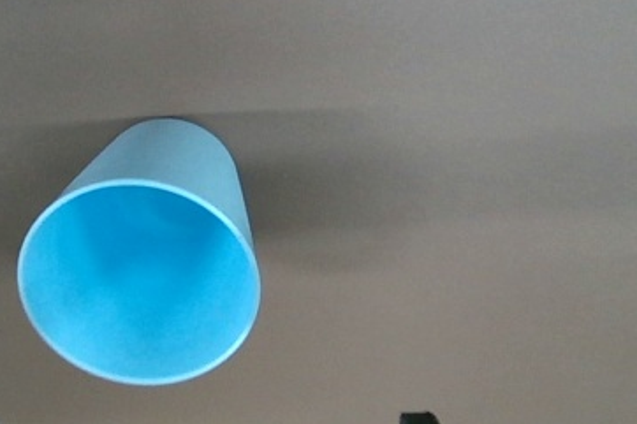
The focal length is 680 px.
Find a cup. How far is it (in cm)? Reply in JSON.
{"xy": [139, 268], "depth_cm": 27.9}
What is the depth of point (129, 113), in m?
0.278
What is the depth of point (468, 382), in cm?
33.3
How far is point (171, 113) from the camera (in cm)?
27.8
